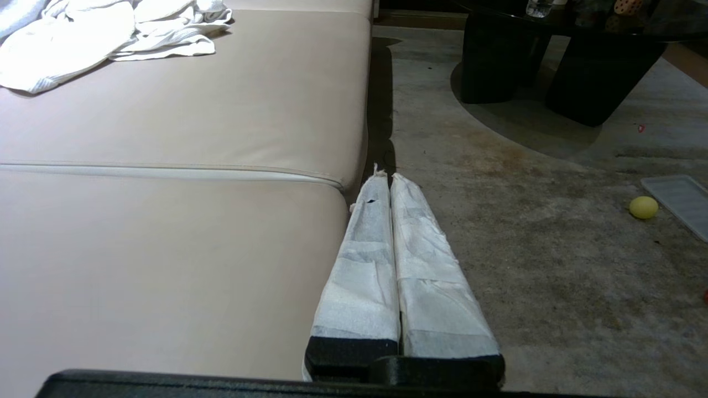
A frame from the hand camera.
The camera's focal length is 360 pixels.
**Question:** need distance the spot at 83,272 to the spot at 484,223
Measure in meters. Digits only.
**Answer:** 0.927

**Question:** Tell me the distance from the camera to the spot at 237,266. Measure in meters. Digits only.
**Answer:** 0.371

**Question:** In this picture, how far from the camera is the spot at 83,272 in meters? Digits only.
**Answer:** 0.362

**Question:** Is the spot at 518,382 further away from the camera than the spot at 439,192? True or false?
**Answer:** False.

